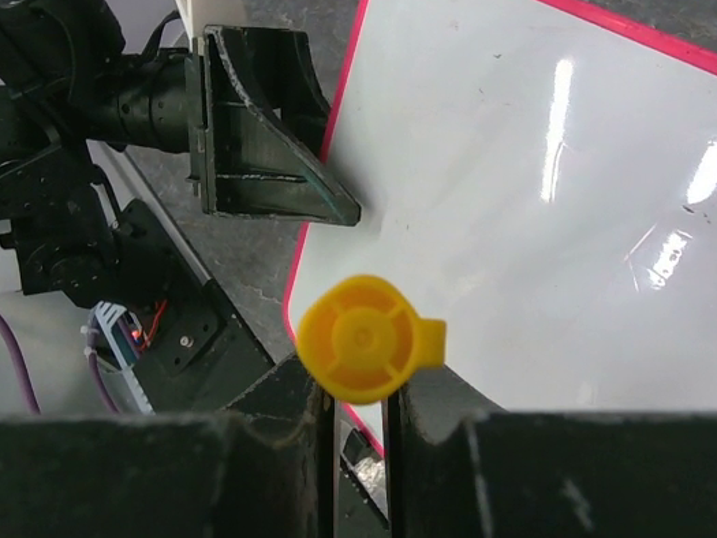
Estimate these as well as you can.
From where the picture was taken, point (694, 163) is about 7 in away.
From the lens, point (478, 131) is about 9 in away.
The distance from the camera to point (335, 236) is 13 in.
